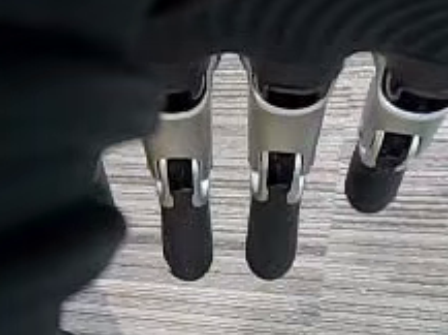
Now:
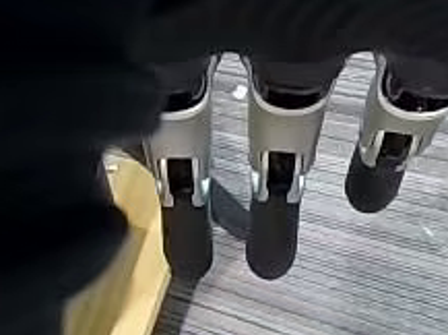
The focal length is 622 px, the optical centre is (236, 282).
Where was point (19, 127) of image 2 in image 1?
on the gripper
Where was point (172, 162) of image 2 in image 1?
on the gripper
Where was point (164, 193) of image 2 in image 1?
on the gripper
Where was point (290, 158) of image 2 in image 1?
on the gripper
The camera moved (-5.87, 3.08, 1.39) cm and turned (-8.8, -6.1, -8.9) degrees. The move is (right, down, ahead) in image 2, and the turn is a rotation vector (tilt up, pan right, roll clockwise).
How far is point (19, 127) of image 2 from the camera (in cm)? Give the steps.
In image 1: it moves with the camera, so can't triangulate
Depth by eye ~ 4.7 cm
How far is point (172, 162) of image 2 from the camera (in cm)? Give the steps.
In image 1: it moves with the camera, so can't triangulate
Depth by eye ~ 13.7 cm
